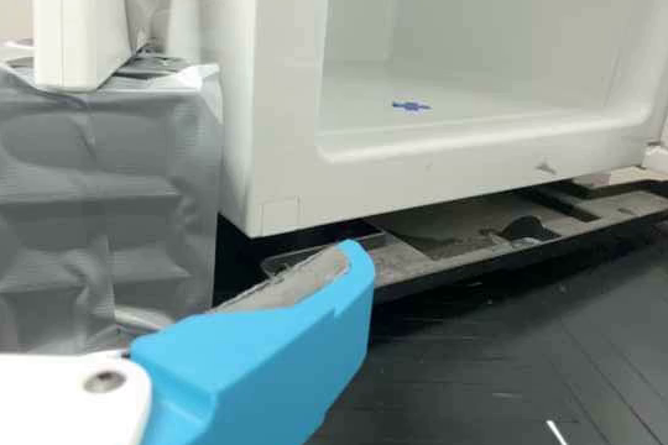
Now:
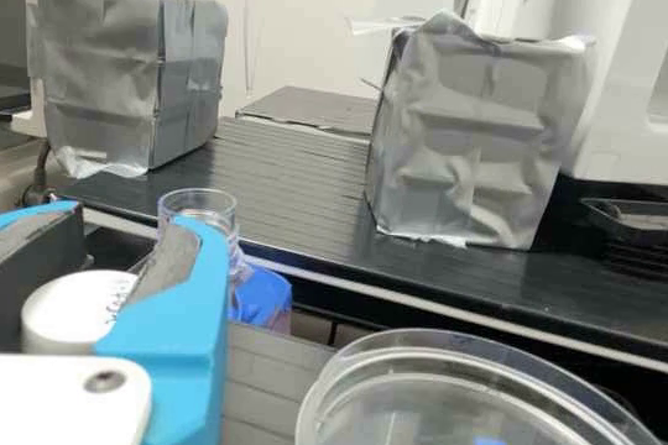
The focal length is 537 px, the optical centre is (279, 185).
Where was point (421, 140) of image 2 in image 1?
[13, 240]
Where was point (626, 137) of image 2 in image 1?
[300, 177]
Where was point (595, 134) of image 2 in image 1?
[260, 181]
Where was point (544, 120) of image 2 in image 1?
[178, 184]
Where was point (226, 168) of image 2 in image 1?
out of view
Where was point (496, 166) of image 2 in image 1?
[134, 252]
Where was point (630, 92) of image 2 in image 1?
[288, 123]
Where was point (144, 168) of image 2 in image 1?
out of view
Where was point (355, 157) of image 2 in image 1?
hidden
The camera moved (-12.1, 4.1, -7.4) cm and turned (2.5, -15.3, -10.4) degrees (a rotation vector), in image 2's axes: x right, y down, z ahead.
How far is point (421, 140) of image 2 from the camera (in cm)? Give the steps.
Same point in image 1: (13, 240)
Lens distortion: small
With the camera's turn undone = (13, 240) rotated by (-2.5, 15.3, 10.4) degrees = (166, 225)
Parallax in x = 166 − 421 = -255 px
Pixels from centre = 166 − 279 = -113 px
Depth = (focal length × move right − pixels from centre × move ahead) ÷ parallax = (537 × (-12.1) − (-113) × (-7.4)) ÷ (-255) = (-6497.7 − 836.2) ÷ (-255) = -7333.9 ÷ (-255) = 28.8 cm
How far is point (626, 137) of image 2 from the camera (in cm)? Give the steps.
Same point in image 1: (300, 177)
Lens distortion: small
With the camera's turn undone = (300, 177) rotated by (-2.5, 15.3, 10.4) degrees = (447, 218)
Parallax in x = 447 − 626 = -179 px
Pixels from centre = 447 − 279 = 168 px
Depth = (focal length × move right − pixels from centre × move ahead) ÷ parallax = (537 × (-12.1) − 168 × (-7.4)) ÷ (-179) = (-6497.7 − (-1243.2)) ÷ (-179) = -5254.5 ÷ (-179) = 29.4 cm
